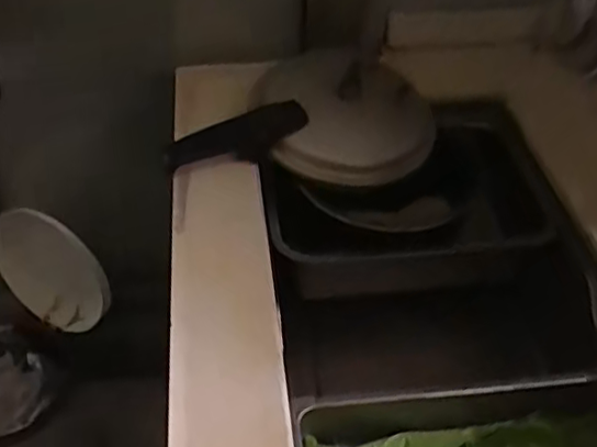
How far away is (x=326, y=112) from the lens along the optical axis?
0.872 meters

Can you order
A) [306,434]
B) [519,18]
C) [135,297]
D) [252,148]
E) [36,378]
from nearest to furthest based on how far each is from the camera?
[306,434]
[252,148]
[519,18]
[36,378]
[135,297]

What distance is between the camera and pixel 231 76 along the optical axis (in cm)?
99.5

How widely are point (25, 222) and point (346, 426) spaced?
683 millimetres

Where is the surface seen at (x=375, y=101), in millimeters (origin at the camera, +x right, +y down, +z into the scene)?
(100, -157, 880)

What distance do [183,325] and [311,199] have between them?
1.075 feet

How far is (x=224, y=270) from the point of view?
2.371ft

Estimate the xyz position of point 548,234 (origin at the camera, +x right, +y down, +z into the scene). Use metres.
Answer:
(0.310, 0.014, 0.849)

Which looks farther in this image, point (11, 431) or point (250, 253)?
point (11, 431)

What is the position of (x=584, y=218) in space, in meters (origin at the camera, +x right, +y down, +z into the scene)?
(0.345, -0.007, 0.828)

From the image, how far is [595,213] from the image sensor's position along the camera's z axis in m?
0.819

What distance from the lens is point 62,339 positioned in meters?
1.205

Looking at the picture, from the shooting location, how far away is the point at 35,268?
3.979ft

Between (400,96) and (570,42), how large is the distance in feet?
1.002

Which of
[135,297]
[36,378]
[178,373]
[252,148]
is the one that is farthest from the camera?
[135,297]

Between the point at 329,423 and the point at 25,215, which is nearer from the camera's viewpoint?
the point at 329,423

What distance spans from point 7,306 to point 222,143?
726 millimetres

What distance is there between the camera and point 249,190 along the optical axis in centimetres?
80.9

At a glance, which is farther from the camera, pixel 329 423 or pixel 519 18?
pixel 519 18

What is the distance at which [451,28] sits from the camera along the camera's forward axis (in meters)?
1.035

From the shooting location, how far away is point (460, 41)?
1043 millimetres

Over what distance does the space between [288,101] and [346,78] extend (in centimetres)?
7.9

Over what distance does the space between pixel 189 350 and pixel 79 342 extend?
0.940 meters
